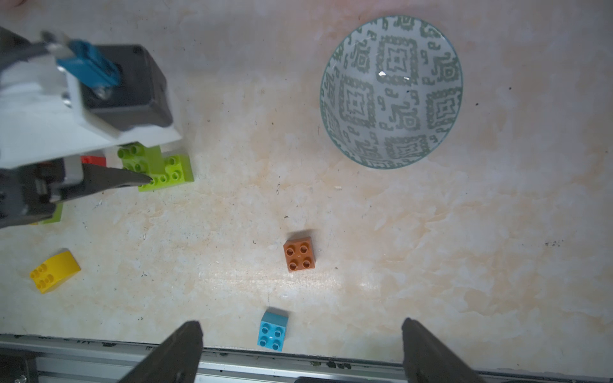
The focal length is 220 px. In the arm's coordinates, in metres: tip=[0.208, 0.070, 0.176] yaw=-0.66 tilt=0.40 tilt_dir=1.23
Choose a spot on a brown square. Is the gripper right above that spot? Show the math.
Brown square: at (297, 248)
Where the gripper would land: (322, 236)
Offset right in the picture: about -0.028 m
Offset up in the picture: about -0.010 m
Picture right, in the arm's axes = (cos(yaw), sin(yaw)) = (cos(-0.66), sin(-0.66)) = (0.790, -0.613)
Picture up, in the arm's axes = (-sin(yaw), cos(yaw)) = (0.613, 0.790)
Move = offset right * picture right + offset up * picture up = -0.028 * (0.790, -0.613) + (-0.010) * (0.613, 0.790) = (-0.028, 0.009) m
Target = tip + move = (0.208, 0.070) + (-0.028, 0.009) = (0.180, 0.079) m
Distance to move = sqrt((-0.028)^2 + 0.009^2) = 0.029 m
Lined up (within 0.02 m)? 0.029 >= 0.02, so no
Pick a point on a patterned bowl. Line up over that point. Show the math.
Patterned bowl: at (390, 93)
Where the gripper would land: (322, 236)
Offset right in the picture: about 0.067 m
Offset up in the picture: about 0.142 m
Picture right, in the arm's axes = (cos(yaw), sin(yaw)) = (cos(-0.66), sin(-0.66)) = (0.790, -0.613)
Picture up, in the arm's axes = (-sin(yaw), cos(yaw)) = (0.613, 0.790)
Move = offset right * picture right + offset up * picture up = 0.067 * (0.790, -0.613) + 0.142 * (0.613, 0.790) = (0.140, 0.071) m
Target = tip + move = (0.208, 0.070) + (0.140, 0.071) = (0.348, 0.141) m
Distance to move = sqrt(0.140^2 + 0.071^2) = 0.157 m
Lined up before the move (within 0.02 m)? 0.157 >= 0.02, so no
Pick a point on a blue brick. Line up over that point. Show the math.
Blue brick: at (273, 325)
Where the gripper would land: (322, 236)
Offset right in the picture: about -0.056 m
Offset up in the picture: about -0.101 m
Picture right, in the arm's axes = (cos(yaw), sin(yaw)) = (cos(-0.66), sin(-0.66)) = (0.790, -0.613)
Picture up, in the arm's axes = (-sin(yaw), cos(yaw)) = (0.613, 0.790)
Move = offset right * picture right + offset up * picture up = -0.056 * (0.790, -0.613) + (-0.101) * (0.613, 0.790) = (-0.106, -0.045) m
Target = tip + move = (0.208, 0.070) + (-0.106, -0.045) = (0.102, 0.025) m
Distance to move = sqrt((-0.106)^2 + (-0.045)^2) = 0.115 m
Lined up before the move (within 0.02 m)? 0.115 >= 0.02, so no
